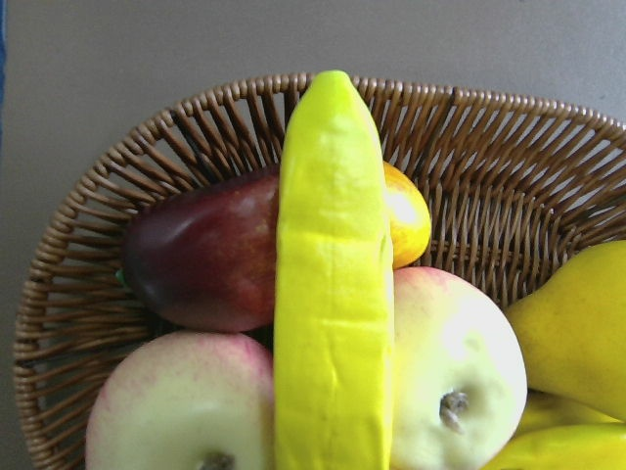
Along the camera's viewing axis, the spot at pixel (576, 320) is 0.184 meters out.
Measured from the camera, the spot at pixel (108, 247) sits behind the spot at pixel (458, 418) by 0.034 meters.
The spot at pixel (61, 359) has a depth from the camera of 0.182 meters.
In this image, the depth of the spot at pixel (553, 170) is roughly 0.210 meters.
The distance from the camera to the spot at pixel (487, 130) is 0.192 meters.
